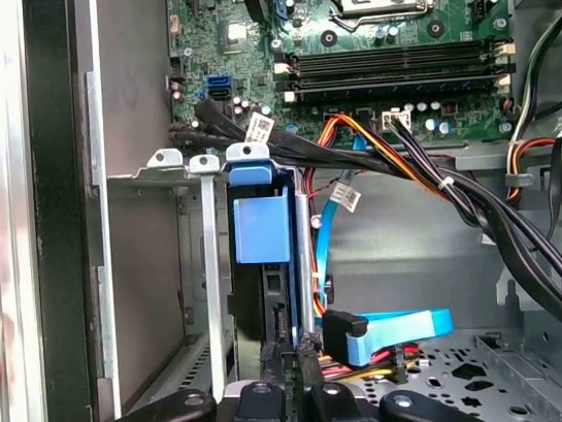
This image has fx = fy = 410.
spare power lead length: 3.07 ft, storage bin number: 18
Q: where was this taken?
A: inside an open computer case
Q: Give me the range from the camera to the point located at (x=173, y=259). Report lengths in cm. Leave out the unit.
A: 30.4
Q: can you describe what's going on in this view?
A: we're looking into an open metal computer case with a green circuit board at the top and bundles of black and coloured cables running across it. there's a blue and black drive holder in the middle, and a blue strap or cable with a black connector loose to the right of it. dark gripper parts show along the bottom edge.
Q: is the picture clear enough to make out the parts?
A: yes, it's bright and mostly clear, though a bit soft in the fine details.
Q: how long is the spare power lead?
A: 3.07 ft
